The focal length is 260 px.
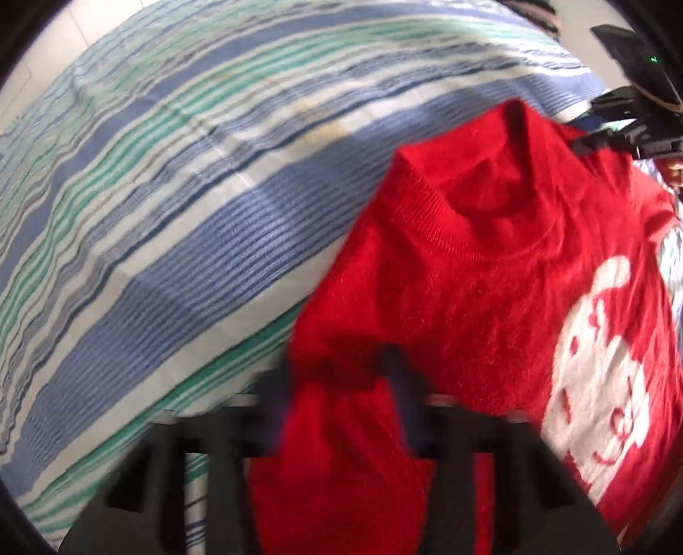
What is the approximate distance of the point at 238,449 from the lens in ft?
0.183

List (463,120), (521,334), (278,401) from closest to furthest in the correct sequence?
(278,401), (521,334), (463,120)

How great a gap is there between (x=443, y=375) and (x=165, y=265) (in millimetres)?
171

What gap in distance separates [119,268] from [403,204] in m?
0.185

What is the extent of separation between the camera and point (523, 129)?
139 millimetres

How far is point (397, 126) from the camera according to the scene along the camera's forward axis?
15.4 centimetres

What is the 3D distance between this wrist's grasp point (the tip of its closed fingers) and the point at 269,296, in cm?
4.6

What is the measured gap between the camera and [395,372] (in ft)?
0.305

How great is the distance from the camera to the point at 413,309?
0.418 feet

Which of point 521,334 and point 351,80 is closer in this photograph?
point 521,334

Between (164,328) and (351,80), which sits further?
(351,80)

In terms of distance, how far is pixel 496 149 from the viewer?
0.140m

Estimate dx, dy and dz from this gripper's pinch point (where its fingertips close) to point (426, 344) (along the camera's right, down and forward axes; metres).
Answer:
(0.045, -0.003, -0.003)

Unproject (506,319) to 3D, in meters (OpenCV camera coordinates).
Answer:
(0.093, 0.020, 0.125)

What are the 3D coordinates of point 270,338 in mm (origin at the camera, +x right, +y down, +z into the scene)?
(-35, 28, 130)

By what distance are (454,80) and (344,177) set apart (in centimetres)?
15.6

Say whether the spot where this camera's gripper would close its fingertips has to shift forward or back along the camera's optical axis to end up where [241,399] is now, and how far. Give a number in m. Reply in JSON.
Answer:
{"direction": "back", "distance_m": 0.054}

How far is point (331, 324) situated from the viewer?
0.128m

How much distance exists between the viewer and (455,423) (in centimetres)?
6.3

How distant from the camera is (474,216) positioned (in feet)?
0.440

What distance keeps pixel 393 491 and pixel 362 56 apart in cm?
32.6

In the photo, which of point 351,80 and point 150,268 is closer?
point 150,268

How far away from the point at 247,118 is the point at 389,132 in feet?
0.334

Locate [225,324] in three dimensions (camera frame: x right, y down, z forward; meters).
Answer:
(-0.061, 0.022, 0.131)

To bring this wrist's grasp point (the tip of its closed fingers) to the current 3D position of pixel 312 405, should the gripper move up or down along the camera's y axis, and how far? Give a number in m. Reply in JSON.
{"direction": "down", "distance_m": 0.028}

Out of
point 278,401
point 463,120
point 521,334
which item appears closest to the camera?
point 278,401

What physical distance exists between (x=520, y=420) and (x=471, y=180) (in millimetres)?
133
